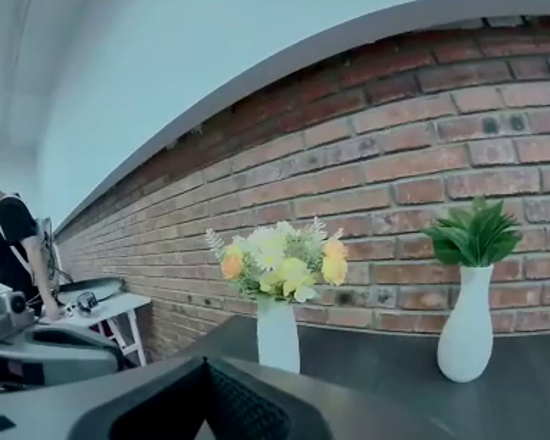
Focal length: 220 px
How far from the spot at pixel (395,373) is the flowers at (283,260), in centimeters? Answer: 34.0 centimeters
the spot at pixel (174,170) or the flowers at (283,260) nearer to camera Answer: The flowers at (283,260)
How far is the spot at pixel (22,259) from where the picture was taken, in centimeters? Answer: 64.3 centimeters
Find the distance between the spot at pixel (395,373) and the camera. Report lengths in centimeters. Answer: 36.7 centimeters
i need the depth for the vase at (277,337)
Report lengths in centimeters. Answer: 33.1 centimeters
